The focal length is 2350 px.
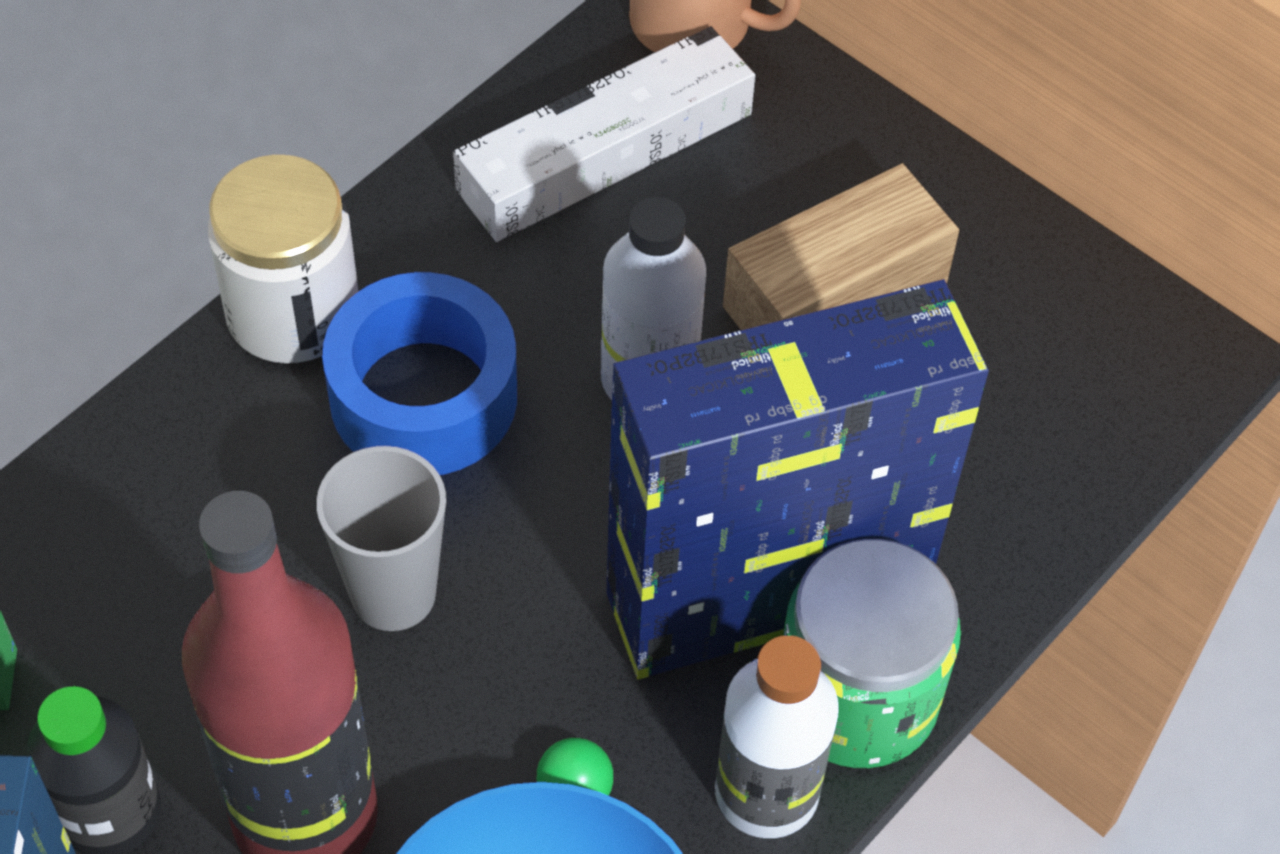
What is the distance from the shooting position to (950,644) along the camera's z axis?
3.849ft

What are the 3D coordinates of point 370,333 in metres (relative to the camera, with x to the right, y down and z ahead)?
(-0.155, -0.054, 1.350)

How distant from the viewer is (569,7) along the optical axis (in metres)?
2.62

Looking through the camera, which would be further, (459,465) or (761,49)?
(761,49)

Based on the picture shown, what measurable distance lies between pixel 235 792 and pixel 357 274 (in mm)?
391

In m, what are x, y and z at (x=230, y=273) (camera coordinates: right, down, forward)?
(-0.228, -0.086, 1.307)

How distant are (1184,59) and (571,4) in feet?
4.36

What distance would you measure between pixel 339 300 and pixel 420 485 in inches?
6.21

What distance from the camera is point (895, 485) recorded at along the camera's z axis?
1.18 meters

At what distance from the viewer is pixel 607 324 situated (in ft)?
4.30

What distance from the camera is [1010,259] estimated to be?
1.43 m

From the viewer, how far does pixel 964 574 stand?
1.31m

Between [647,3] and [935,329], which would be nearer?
[935,329]

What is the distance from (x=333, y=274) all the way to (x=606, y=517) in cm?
20.6

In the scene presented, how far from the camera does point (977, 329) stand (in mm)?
1400

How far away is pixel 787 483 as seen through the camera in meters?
1.14
